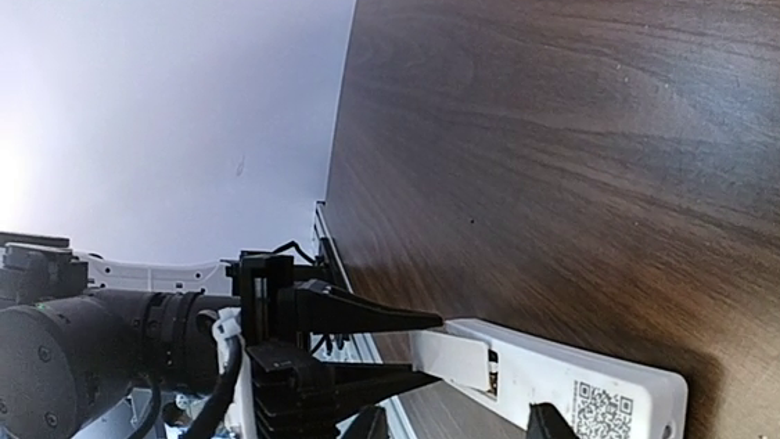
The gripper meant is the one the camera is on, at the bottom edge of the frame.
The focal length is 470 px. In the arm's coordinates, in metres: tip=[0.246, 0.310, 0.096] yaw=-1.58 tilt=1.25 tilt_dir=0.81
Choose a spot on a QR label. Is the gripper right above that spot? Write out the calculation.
QR label: at (601, 414)
Spot straight below the gripper: (666, 386)
Offset right in the picture ≈ -0.023 m
Offset up in the picture ≈ -0.010 m
Picture right, in the arm's axes = (cos(yaw), sin(yaw)) = (cos(-1.58), sin(-1.58)) = (-0.009, -1.000)
Picture up, in the arm's axes = (-sin(yaw), cos(yaw)) = (1.000, -0.009)
Move = offset right × picture right + offset up × picture up = -0.023 × (-0.009, -1.000) + (-0.010) × (1.000, -0.009) = (-0.010, 0.023) m
Goal = tip + move = (0.246, 0.310) + (-0.010, 0.023) = (0.236, 0.333) m
Distance to move = √((-0.010)² + 0.023²) = 0.025 m
Lined up (within 0.02 m)? 0.025 ≥ 0.02, so no
